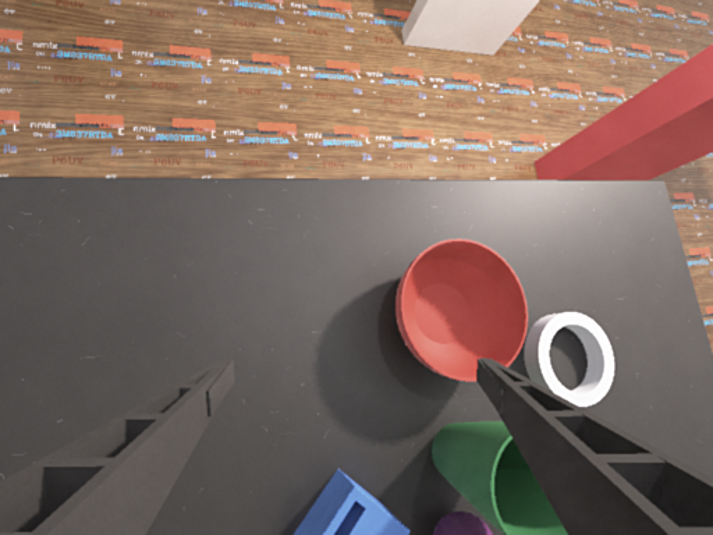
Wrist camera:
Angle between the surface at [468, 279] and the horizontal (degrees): 36°
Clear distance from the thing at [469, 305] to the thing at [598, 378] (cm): 4.5 cm
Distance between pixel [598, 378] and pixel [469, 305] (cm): 17.0 cm
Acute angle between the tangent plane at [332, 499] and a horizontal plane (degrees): 90°
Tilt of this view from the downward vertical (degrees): 21°
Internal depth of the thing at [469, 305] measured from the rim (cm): 5.0 cm
